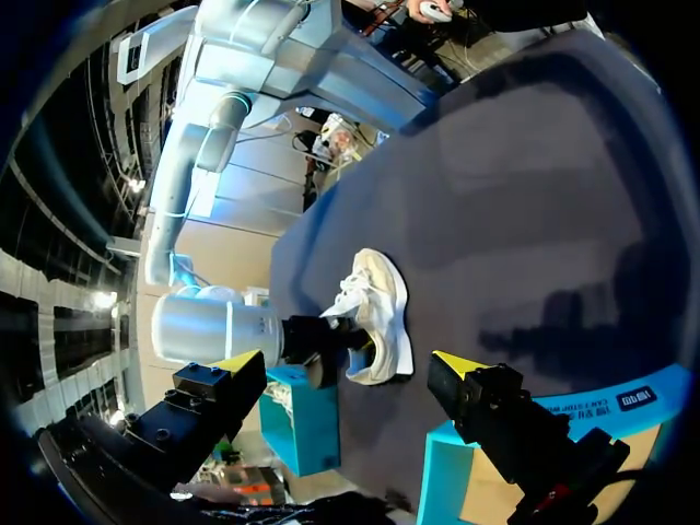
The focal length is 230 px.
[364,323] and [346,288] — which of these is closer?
[364,323]

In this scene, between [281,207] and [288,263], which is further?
[281,207]

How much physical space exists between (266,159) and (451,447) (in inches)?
118.87

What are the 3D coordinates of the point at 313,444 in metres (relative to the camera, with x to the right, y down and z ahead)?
(-0.094, 0.484, 0.493)

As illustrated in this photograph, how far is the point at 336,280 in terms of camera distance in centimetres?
67.6

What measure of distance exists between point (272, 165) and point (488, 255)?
280.8 centimetres

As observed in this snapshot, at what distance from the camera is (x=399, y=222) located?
0.500 meters

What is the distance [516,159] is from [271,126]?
322.5 cm

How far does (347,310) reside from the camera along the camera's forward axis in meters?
0.388

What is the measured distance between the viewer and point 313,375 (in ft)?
1.085

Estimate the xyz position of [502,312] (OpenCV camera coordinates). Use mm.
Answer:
(234, 67, 289)

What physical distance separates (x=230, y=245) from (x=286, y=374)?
1.868m

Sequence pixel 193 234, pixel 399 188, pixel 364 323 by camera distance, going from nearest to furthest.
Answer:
pixel 364 323 < pixel 399 188 < pixel 193 234

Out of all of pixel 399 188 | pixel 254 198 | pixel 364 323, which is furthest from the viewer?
pixel 254 198

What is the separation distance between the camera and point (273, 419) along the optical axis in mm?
757

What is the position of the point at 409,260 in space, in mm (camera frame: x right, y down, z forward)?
(126, -15, 462)

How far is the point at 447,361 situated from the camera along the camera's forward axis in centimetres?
8.5

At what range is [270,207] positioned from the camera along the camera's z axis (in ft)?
8.116

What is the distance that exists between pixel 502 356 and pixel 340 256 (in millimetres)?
506

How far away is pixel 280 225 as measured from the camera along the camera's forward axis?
2525mm

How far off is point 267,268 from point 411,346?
2168 millimetres

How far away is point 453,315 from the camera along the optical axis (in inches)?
14.20

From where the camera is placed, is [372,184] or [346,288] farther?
[372,184]
